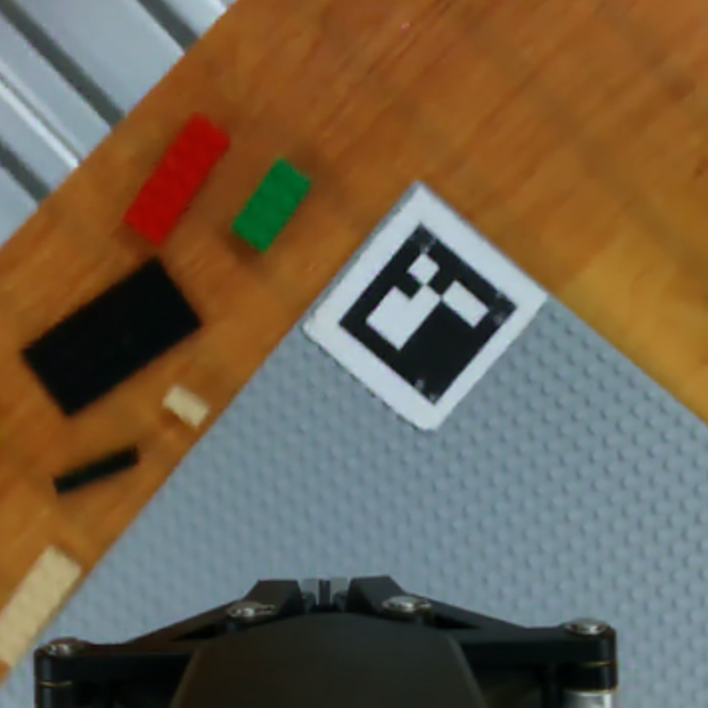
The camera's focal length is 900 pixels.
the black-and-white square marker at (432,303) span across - 6.6 cm.
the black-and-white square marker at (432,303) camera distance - 34.5 cm.
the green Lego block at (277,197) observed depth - 33.4 cm.
